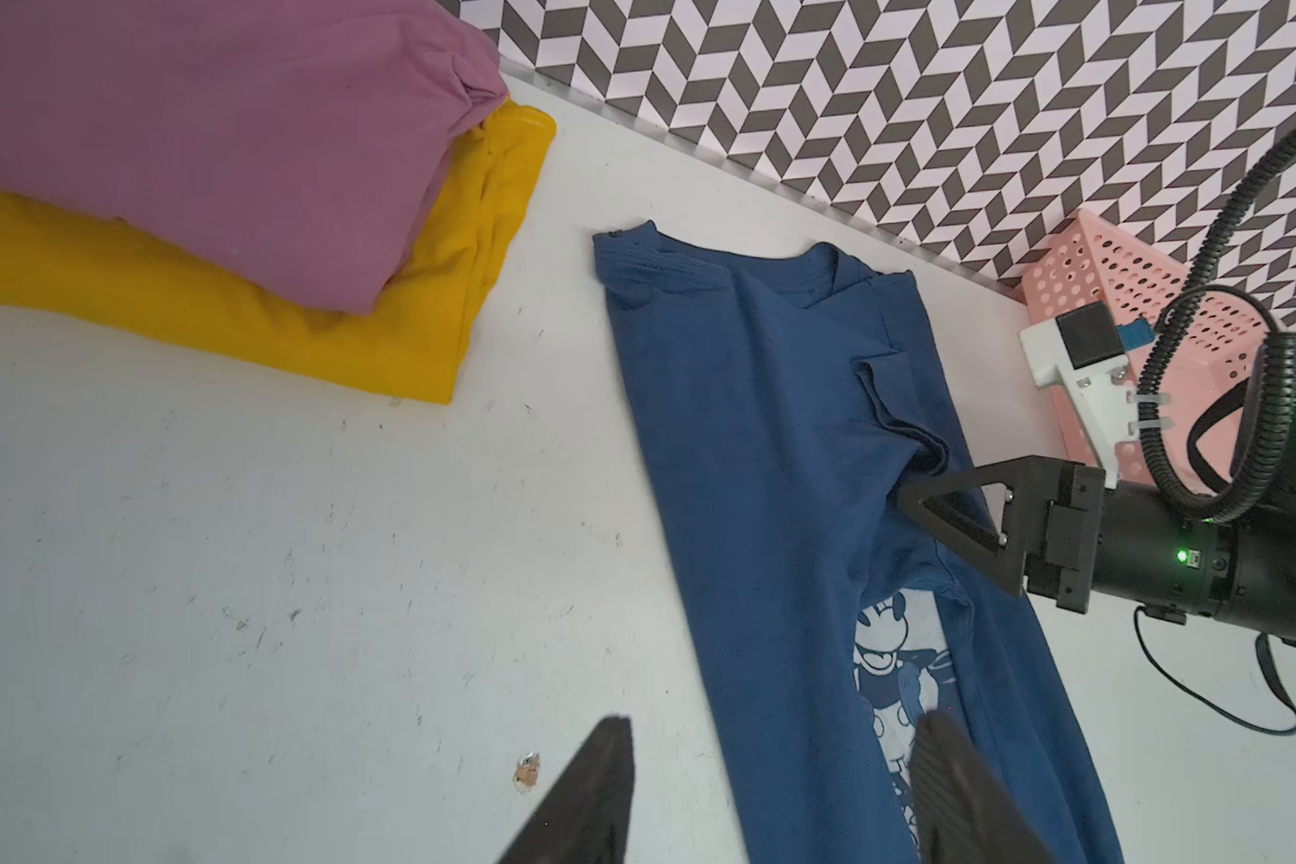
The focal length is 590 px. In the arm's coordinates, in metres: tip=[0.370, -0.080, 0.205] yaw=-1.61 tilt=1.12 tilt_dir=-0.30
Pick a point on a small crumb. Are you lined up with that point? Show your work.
Small crumb: at (526, 770)
Spot straight below the gripper: (514, 765)
Offset right in the picture ≈ 0.005 m
Offset up in the picture ≈ -0.002 m
Picture right, in the arm's axes = (cos(yaw), sin(yaw)) = (cos(-1.61), sin(-1.61)) = (-0.039, -0.999)
Picture up, in the arm's axes = (-sin(yaw), cos(yaw)) = (0.999, -0.039)
Move = offset right × picture right + offset up × picture up = 0.005 × (-0.039, -0.999) + (-0.002) × (0.999, -0.039) = (-0.002, -0.005) m
Target = tip + move = (0.370, -0.080) + (-0.002, -0.005) = (0.368, -0.085) m
Distance to move = √((-0.002)² + (-0.005)²) = 0.005 m
Lined up (within 0.02 m)? 0.005 < 0.02, so yes
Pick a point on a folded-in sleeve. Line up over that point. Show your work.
Folded-in sleeve: at (900, 411)
Spot straight below the gripper: (514, 765)
Offset right in the picture ≈ 0.226 m
Offset up in the picture ≈ 0.205 m
Picture right, in the arm's axes = (cos(yaw), sin(yaw)) = (cos(-1.61), sin(-1.61)) = (-0.039, -0.999)
Picture up, in the arm's axes = (-sin(yaw), cos(yaw)) = (0.999, -0.039)
Move = offset right × picture right + offset up × picture up = 0.226 × (-0.039, -0.999) + 0.205 × (0.999, -0.039) = (0.196, -0.234) m
Target = tip + move = (0.370, -0.080) + (0.196, -0.234) = (0.566, -0.314) m
Distance to move = √(0.196² + (-0.234)²) = 0.305 m
Already lined up (within 0.02 m)? 0.305 ≥ 0.02, so no
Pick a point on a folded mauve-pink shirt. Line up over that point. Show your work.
Folded mauve-pink shirt: at (154, 66)
Spot straight below the gripper: (514, 765)
Offset right in the picture ≈ -0.190 m
Offset up in the picture ≈ 0.213 m
Picture right, in the arm's axes = (cos(yaw), sin(yaw)) = (cos(-1.61), sin(-1.61)) = (-0.039, -0.999)
Picture up, in the arm's axes = (-sin(yaw), cos(yaw)) = (0.999, -0.039)
Move = offset right × picture right + offset up × picture up = -0.190 × (-0.039, -0.999) + 0.213 × (0.999, -0.039) = (0.220, 0.182) m
Target = tip + move = (0.370, -0.080) + (0.220, 0.182) = (0.590, 0.102) m
Distance to move = √(0.220² + 0.182²) = 0.286 m
Already lined up (within 0.02 m)? 0.286 ≥ 0.02, so no
